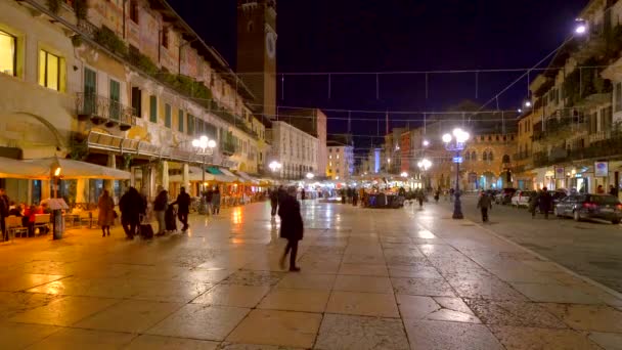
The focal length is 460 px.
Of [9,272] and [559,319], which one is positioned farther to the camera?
[9,272]

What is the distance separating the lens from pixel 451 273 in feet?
28.8

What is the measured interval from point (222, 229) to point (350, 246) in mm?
6048

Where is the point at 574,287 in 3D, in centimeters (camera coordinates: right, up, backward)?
(442, -188, -773)

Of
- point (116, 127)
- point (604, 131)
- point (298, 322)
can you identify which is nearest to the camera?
point (298, 322)

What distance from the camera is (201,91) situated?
1259 inches

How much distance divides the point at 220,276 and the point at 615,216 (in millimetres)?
19209

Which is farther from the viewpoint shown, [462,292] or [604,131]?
[604,131]

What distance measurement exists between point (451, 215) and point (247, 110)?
102ft

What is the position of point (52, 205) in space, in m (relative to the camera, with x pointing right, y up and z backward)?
(-7.65, -0.89, -13.64)

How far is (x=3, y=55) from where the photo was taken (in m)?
14.8

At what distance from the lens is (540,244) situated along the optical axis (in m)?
13.4

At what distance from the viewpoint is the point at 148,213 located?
59.2 feet

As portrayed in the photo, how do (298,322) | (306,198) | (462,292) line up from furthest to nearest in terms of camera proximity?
(306,198) → (462,292) → (298,322)

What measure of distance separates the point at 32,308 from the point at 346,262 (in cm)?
581

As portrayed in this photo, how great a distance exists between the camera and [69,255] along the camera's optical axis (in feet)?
34.7

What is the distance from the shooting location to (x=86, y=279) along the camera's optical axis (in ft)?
25.9

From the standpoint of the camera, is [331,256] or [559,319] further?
[331,256]

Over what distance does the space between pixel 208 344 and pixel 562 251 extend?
10.5 meters

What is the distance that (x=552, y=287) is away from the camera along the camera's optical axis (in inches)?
303

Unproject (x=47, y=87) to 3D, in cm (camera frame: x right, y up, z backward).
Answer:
(-947, 314, -1655)

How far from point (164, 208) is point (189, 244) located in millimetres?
2502

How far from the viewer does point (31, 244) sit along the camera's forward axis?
12609 mm
